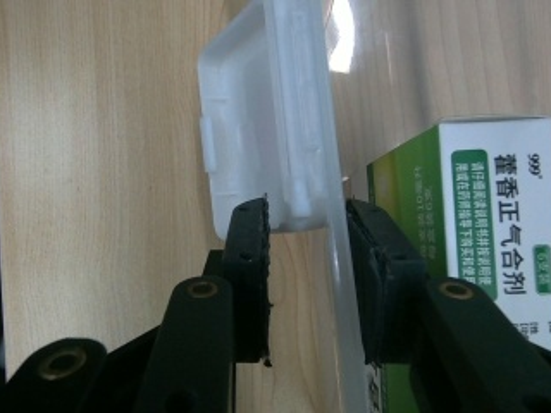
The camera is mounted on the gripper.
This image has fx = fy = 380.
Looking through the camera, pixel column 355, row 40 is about 19.1 centimeters away.
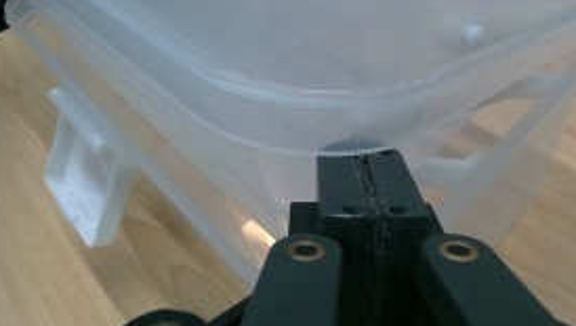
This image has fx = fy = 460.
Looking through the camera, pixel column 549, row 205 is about 24.4 centimeters away.
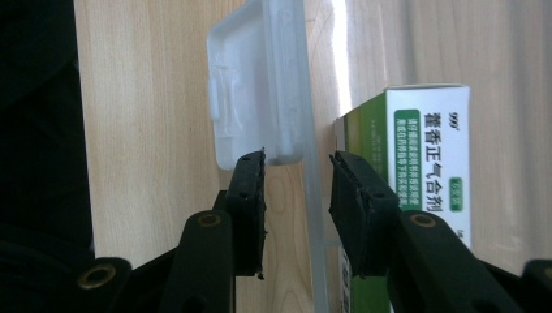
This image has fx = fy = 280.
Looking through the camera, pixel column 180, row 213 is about 19.5 centimeters away.
